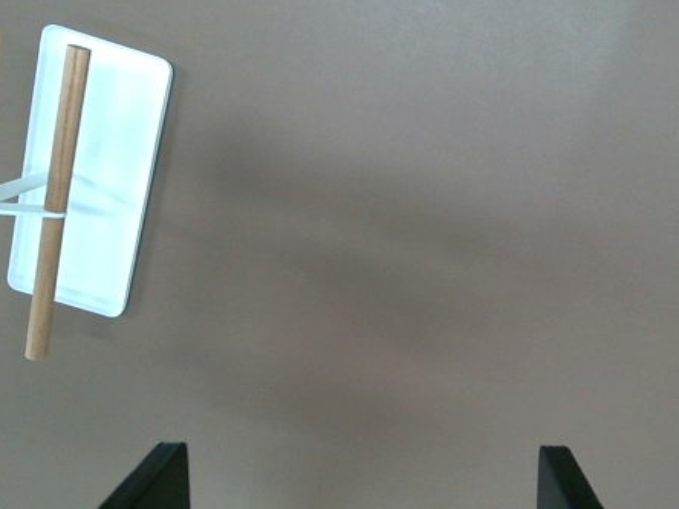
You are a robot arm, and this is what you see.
Estimate, in the real 3D scene, the distance from the spot at pixel (375, 248) to the spot at pixel (358, 168). Report lengths in mm.
Answer: roughly 73 mm
Estimate the camera's range to the spot at pixel (672, 456). Report lengths in mm.
Answer: roughly 560 mm
What is the distance between the camera and the spot at pixel (358, 168)? Report lengths in mm.
Answer: roughly 510 mm
What's the distance to the spot at pixel (670, 77) from the camera position? Report lengths in mm.
Answer: roughly 457 mm
